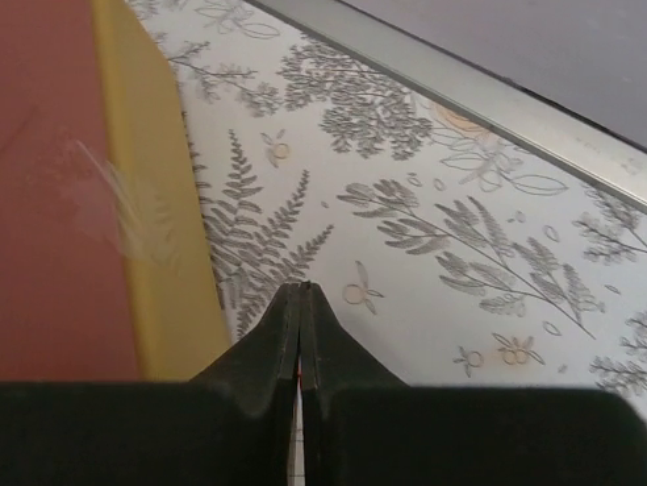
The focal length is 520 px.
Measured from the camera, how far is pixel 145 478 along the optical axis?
3.0 centimetres

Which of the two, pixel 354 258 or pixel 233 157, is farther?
pixel 233 157

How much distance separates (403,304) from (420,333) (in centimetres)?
1.3

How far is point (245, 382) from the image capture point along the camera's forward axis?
79 millimetres

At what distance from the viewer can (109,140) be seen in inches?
6.14

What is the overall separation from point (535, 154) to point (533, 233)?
0.035 metres

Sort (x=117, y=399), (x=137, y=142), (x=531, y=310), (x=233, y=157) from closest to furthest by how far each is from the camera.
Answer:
(x=117, y=399) → (x=137, y=142) → (x=531, y=310) → (x=233, y=157)

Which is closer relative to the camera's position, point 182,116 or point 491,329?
point 491,329

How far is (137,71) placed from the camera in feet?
0.621

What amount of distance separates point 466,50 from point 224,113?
0.118m

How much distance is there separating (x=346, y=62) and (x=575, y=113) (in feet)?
0.350

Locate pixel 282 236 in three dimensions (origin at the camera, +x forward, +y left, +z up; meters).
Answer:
(0.223, 0.018, 0.003)

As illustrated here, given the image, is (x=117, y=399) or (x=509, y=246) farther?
(x=509, y=246)

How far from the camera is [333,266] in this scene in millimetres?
216

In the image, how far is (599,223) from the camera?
0.203 m

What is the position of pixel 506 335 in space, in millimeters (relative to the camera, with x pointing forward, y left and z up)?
(197, -69, -35)

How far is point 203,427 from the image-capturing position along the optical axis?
1.33 inches

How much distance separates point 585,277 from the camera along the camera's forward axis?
198mm

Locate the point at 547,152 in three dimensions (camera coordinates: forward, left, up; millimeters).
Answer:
(224, -96, 39)

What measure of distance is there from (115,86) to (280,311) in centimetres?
10.1

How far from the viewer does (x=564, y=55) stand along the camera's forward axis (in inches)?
8.29

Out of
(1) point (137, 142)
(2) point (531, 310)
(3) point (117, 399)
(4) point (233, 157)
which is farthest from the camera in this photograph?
(4) point (233, 157)

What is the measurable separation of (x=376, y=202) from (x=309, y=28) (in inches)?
4.17
